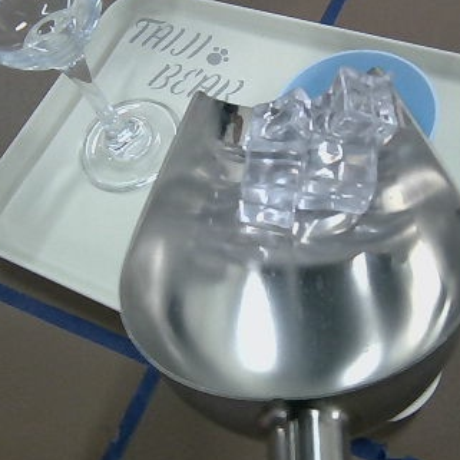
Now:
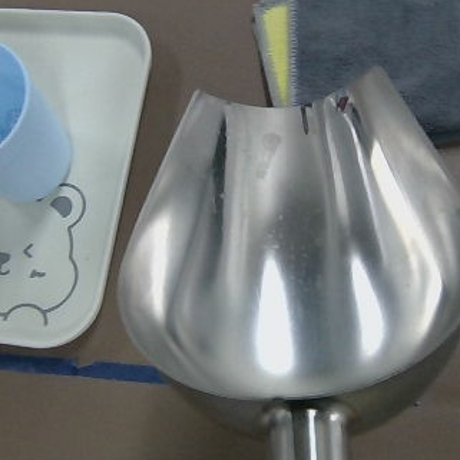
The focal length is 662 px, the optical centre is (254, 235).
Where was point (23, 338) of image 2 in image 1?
hidden
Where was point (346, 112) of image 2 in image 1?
out of view
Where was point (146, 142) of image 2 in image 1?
out of view
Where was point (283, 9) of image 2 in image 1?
out of view
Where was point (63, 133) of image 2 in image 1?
hidden
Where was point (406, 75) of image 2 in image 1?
out of view
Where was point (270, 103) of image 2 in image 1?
out of view
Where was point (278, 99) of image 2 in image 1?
out of view
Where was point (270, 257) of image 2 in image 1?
out of view
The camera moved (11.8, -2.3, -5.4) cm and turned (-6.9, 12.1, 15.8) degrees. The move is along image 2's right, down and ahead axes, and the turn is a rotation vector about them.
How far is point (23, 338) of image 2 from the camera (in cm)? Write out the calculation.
In image 1: hidden, so can't triangulate
Estimated depth ~ 38.8 cm
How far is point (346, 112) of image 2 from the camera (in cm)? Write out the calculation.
In image 1: out of view, so can't triangulate
Estimated depth ~ 21.7 cm
